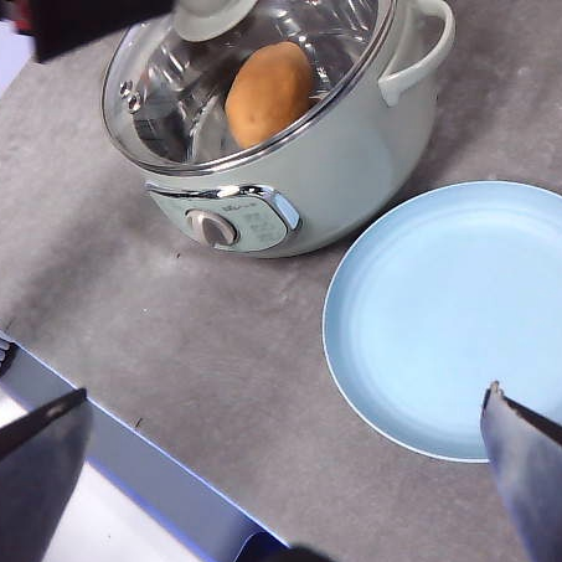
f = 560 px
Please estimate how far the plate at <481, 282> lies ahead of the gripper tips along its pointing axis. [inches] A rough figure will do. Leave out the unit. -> 10
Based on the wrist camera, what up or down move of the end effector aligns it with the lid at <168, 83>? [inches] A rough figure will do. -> up 3
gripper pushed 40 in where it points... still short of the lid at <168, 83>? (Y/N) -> N
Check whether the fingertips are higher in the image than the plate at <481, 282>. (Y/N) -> N
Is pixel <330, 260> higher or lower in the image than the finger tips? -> higher
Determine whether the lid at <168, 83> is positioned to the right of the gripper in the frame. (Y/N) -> N
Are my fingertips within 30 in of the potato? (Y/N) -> Y
